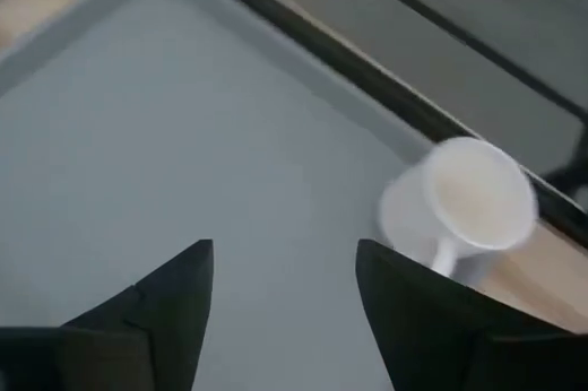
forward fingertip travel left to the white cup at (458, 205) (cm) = 14.9
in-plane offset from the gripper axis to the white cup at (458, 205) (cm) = 14.1 right and 4.8 down
